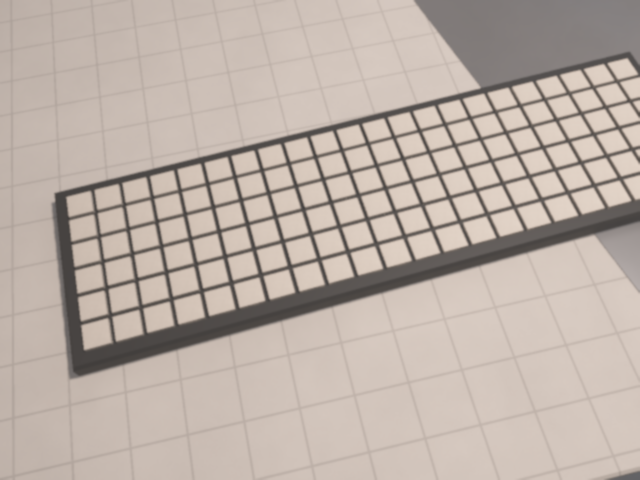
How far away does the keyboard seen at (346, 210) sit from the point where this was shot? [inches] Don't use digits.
Sixteen inches.
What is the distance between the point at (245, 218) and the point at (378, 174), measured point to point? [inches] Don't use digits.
Four inches.
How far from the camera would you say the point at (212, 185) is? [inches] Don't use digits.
Seventeen inches.
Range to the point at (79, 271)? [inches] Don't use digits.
Sixteen inches.
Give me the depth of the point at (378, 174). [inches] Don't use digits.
Seventeen inches.
